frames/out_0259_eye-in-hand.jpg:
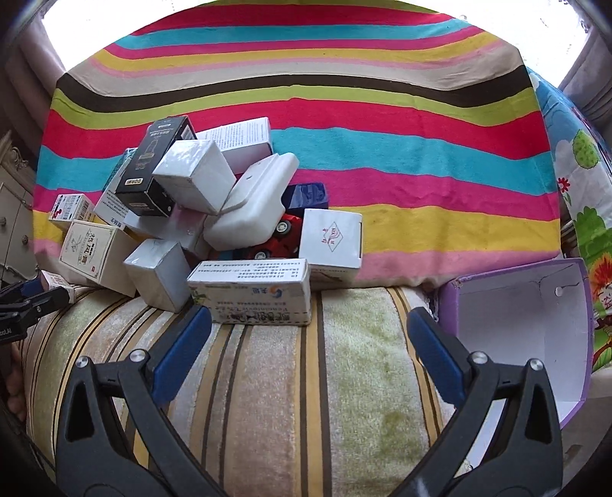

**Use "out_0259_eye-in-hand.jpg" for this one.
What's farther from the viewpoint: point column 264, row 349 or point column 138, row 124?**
point column 138, row 124

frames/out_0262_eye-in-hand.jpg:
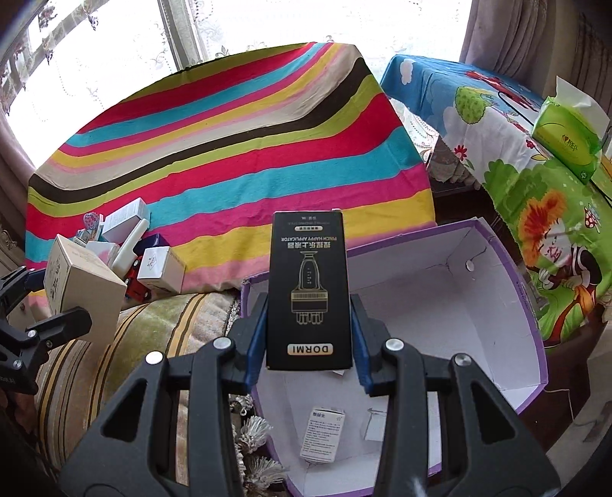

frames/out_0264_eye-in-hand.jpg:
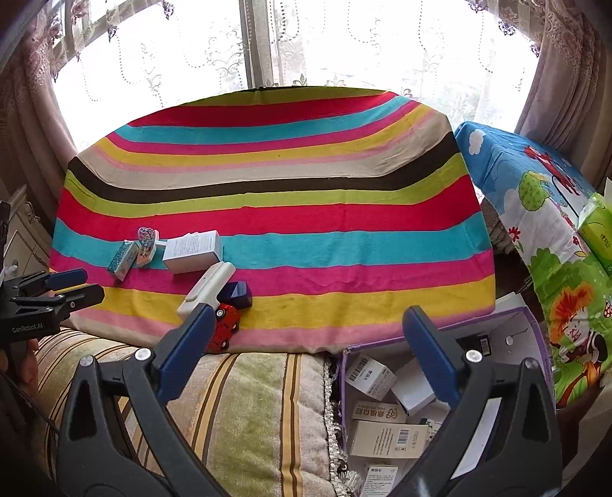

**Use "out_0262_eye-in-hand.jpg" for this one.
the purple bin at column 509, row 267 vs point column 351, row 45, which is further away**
point column 351, row 45

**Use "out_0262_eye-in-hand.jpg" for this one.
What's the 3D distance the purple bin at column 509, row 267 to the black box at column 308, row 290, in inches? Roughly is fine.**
10

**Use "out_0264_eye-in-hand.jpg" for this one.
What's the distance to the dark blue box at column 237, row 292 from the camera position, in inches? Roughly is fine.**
10

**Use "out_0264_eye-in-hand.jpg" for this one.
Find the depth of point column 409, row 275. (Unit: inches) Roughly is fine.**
12

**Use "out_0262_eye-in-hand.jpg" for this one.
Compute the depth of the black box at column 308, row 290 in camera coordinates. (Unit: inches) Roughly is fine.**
4

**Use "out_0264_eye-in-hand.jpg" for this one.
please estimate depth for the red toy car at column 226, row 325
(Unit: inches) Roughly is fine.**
10

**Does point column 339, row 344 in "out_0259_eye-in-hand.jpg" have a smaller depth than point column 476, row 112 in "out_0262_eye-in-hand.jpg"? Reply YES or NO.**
YES

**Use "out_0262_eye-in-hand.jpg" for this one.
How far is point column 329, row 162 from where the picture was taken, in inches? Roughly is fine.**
14

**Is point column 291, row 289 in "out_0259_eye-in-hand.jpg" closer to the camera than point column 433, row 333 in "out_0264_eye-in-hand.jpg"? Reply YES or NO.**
NO

